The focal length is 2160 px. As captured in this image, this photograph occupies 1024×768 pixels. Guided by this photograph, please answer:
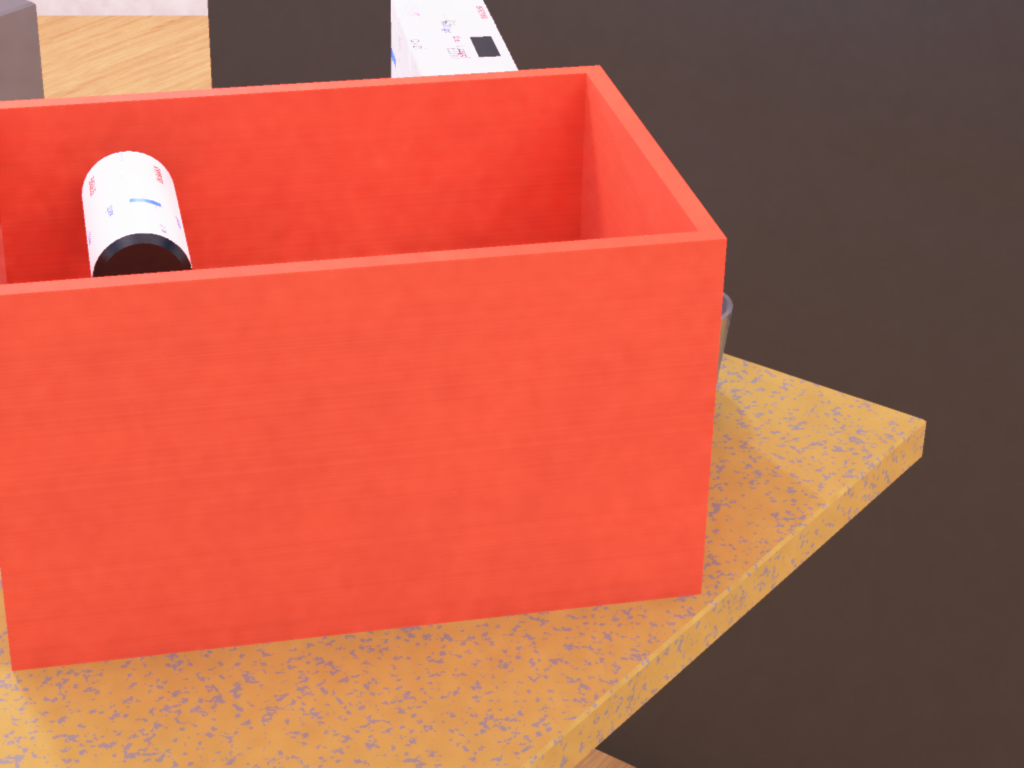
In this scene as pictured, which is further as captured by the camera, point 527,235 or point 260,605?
point 527,235

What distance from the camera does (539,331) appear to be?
1.115m

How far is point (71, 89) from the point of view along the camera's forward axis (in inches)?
149.97

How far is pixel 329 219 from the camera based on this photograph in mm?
1333

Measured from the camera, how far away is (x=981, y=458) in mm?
1791

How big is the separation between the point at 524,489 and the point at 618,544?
6.8 cm

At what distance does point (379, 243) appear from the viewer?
1348 mm

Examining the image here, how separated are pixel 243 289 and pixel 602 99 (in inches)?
12.45

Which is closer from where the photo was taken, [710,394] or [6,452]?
[6,452]

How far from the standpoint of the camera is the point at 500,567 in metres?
1.180

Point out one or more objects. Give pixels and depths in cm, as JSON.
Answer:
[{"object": "can", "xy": [133, 217], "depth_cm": 115.6}]

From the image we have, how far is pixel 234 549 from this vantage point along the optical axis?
113.7 cm

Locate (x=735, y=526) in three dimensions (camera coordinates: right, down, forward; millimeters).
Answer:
(133, 84, 1282)

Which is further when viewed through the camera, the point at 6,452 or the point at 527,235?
the point at 527,235

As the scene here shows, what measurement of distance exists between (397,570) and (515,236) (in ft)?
0.938

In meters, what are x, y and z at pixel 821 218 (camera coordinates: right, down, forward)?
(0.257, -0.137, 1.794)

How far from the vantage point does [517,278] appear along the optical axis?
1098mm

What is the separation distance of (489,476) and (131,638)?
0.685 ft
